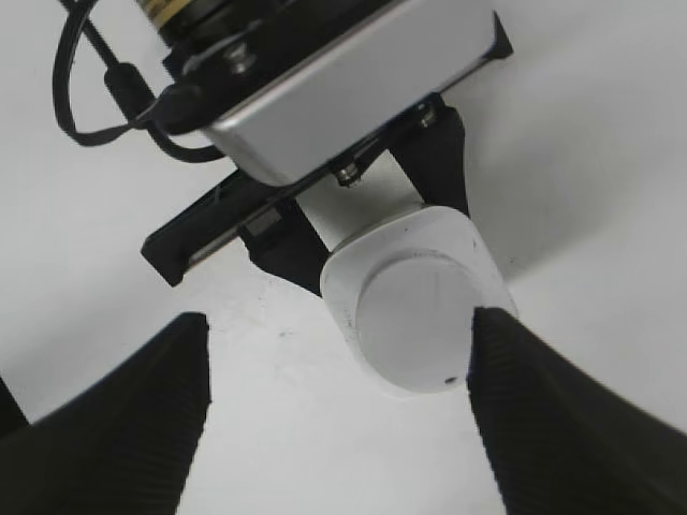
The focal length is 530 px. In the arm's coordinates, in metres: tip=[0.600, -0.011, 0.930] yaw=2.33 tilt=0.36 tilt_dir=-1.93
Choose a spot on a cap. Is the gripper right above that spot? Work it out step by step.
Cap: pixel (420, 305)
Going straight down, the gripper lands at: (353, 321)
Offset right in the image ≈ 0.018 m
Offset up in the image ≈ 0.005 m
Image right, in the arm's axes = (cos(yaw), sin(yaw)) = (cos(2.33), sin(2.33)) = (-0.688, 0.725)
Image up, in the arm's axes = (-sin(yaw), cos(yaw)) = (-0.725, -0.688)
Move = offset right * image right + offset up * image up = 0.018 * (-0.688, 0.725) + 0.005 * (-0.725, -0.688) = (-0.016, 0.010) m
Goal = tip + move = (0.600, -0.011) + (-0.016, 0.010) = (0.584, -0.001) m
Distance to move = sqrt((-0.016)^2 + 0.010^2) = 0.019 m
Lined up (within 0.02 m)? 0.019 < 0.02, so yes
